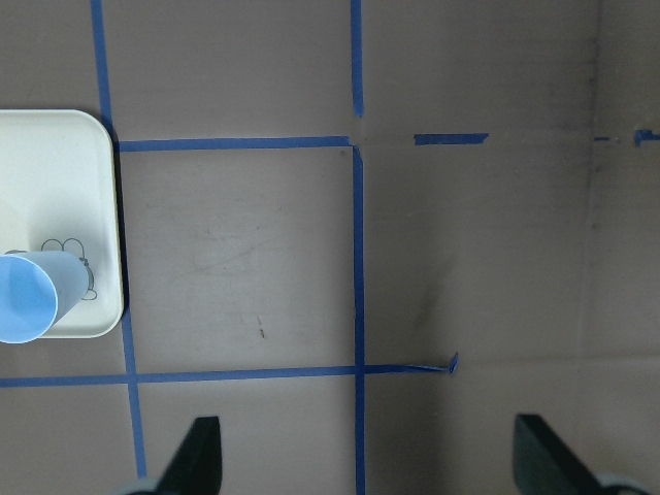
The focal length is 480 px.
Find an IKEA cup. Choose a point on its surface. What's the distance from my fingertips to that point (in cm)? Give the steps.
Where the fingertips would meet: at (369, 420), depth ≈ 16.0 cm
IKEA cup: at (37, 296), depth ≈ 45.6 cm
Forward = object depth - fingertip depth = 45.6 - 16.0 = 29.6 cm
Right of the fingertips ≈ -29.6 cm
Down from the fingertips ≈ -1.1 cm
Distance = sqrt(forward^2 + right^2 + down^2) = sqrt(29.6^2 + (-29.6)^2 + (-1.1)^2) = 41.9 cm
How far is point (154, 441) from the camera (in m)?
0.515
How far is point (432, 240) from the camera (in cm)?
49.0
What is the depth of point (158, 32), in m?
0.443
